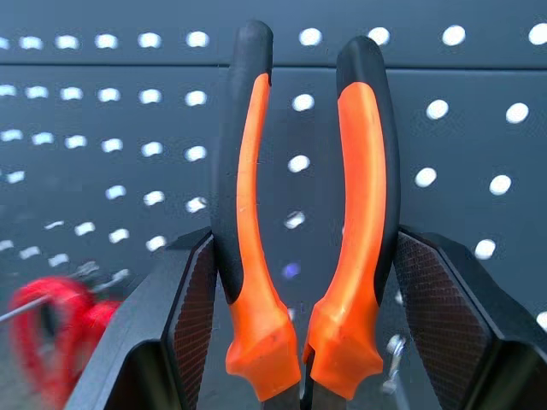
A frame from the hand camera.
Point x=454, y=217 appears at a camera distance of 13.0 centimeters.
As for point x=141, y=287 and point x=329, y=53, the farther away is point x=329, y=53.
Between point x=188, y=397 and point x=521, y=130, the nearer to the camera turns out to be point x=188, y=397.
From the lens, point x=180, y=387 is about 6.2 centimeters away.
The depth of point x=163, y=184 is 15.8 centimeters.
From point x=188, y=397 to point x=180, y=387 it is 0.4 centimeters.
From point x=329, y=53 to point x=163, y=184 it is 9.2 centimeters.
